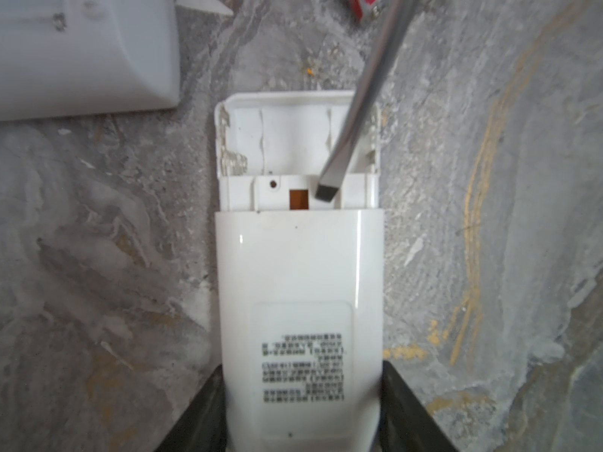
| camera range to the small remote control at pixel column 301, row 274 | 0.07 meters |
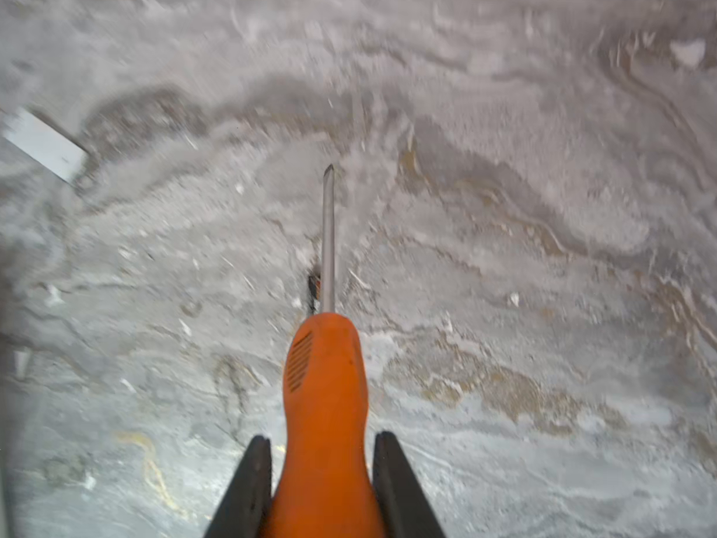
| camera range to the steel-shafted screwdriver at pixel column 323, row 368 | 0.10 meters |
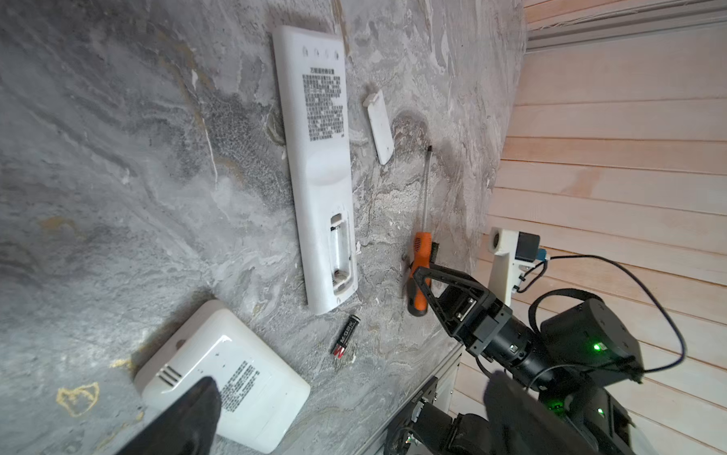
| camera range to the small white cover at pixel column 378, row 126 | 0.24 meters |
